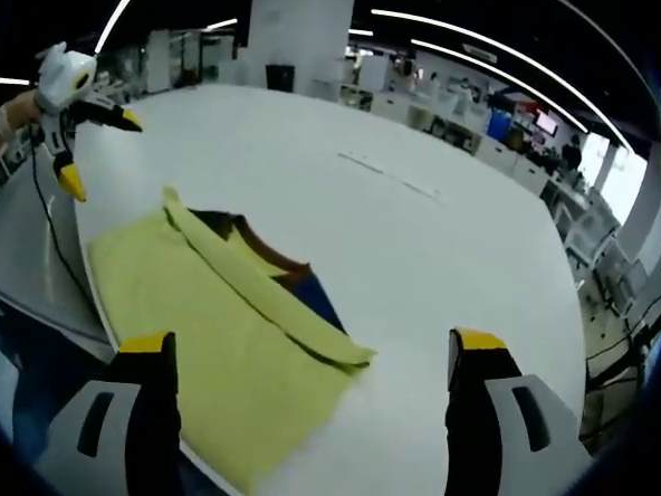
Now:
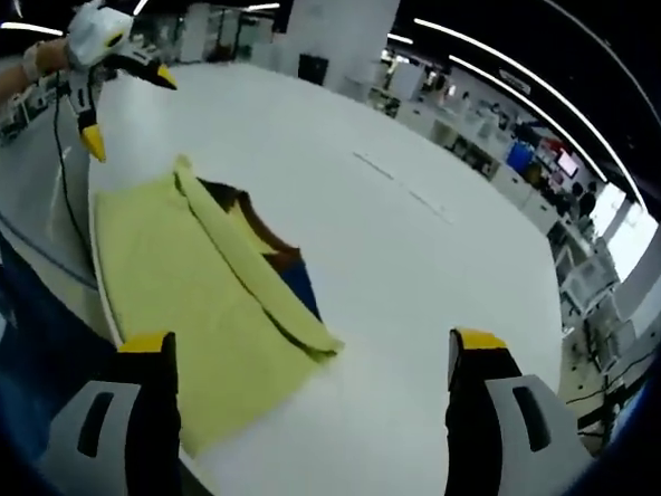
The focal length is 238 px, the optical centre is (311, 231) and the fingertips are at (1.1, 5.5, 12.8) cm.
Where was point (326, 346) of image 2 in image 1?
[357, 359]
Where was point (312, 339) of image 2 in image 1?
[341, 354]
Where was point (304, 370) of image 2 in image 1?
[338, 386]
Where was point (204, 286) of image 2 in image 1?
[219, 321]
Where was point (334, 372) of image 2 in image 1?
[369, 382]
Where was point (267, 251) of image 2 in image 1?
[276, 273]
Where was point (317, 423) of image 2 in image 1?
[363, 436]
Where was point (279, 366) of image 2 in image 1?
[312, 388]
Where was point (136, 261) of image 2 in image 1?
[142, 306]
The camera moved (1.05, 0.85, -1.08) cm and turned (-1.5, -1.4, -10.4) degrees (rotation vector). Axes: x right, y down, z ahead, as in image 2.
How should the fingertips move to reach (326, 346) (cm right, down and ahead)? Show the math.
Match in image 1: (357, 359)
Lens distortion: too large to triangulate
Depth by eye ≈ 21.0 cm
Right of the camera ≈ 1.5 cm
Down from the camera ≈ 11.2 cm
Offset = (right, down, depth) − fingertips = (1.5, 11.2, 21.0) − (1.1, 5.5, 12.8) = (0.4, 5.7, 8.2) cm
Between the fingers? no
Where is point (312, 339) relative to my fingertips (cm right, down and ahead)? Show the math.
Match in image 1: (341, 354)
Lens distortion: noticeable, but triangulation still works here
Corrected for the turn = (341, 354) rotated by (1.5, 1.4, 10.4) degrees = (325, 350)
Shift in x = 325 − 312 = 13 px
Pixels from centre = 325 − 311 = 14 px
Depth = (focal length × move right − pixels from centre × move ahead) / shift = (238 × 1.05 − 14 × (-1.08)) / 13 = (249.9 − (-15.12)) / 13 = 265.02 / 13 = 20.4 cm
Right of the camera ≈ 0.1 cm
Down from the camera ≈ 10.0 cm
Offset = (right, down, depth) − fingertips = (0.1, 10.0, 20.4) − (1.1, 5.5, 12.8) = (-1.0, 4.5, 7.6) cm
Between the fingers? no
